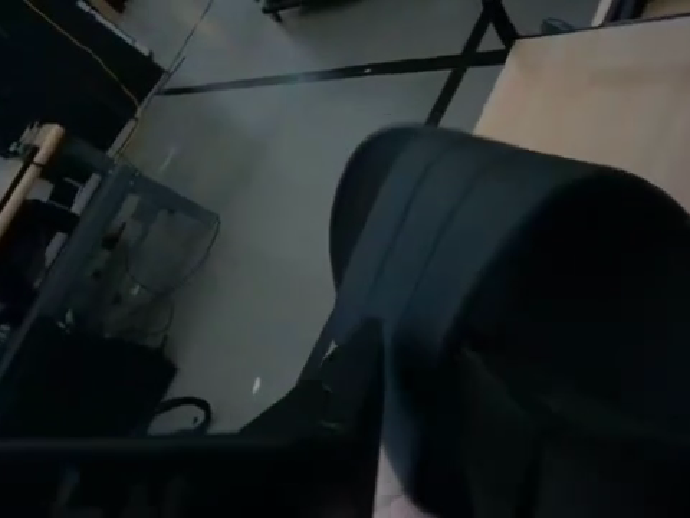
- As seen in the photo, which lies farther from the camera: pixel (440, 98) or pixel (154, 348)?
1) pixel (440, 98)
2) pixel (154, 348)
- 2) pixel (154, 348)
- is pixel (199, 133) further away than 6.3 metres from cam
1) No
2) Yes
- 1) No
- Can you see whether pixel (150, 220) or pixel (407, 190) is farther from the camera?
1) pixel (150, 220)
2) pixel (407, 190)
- 1) pixel (150, 220)
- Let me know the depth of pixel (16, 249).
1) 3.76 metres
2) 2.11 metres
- 2) 2.11 metres
